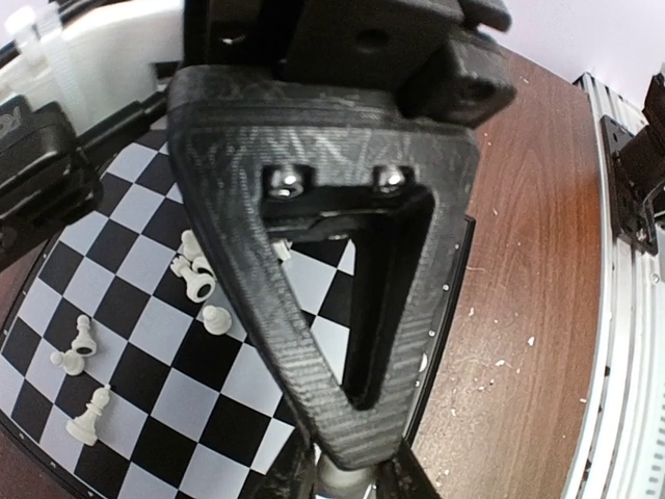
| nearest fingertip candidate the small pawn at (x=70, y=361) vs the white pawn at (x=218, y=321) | The white pawn. |
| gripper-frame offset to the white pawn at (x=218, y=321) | 2.8 inches left, 0.9 inches down, 3.6 inches forward. |
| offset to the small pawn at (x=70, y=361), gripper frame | 6.4 inches left, 1.3 inches down, 2.2 inches forward. |
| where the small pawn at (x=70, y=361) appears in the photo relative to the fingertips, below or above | Above. |
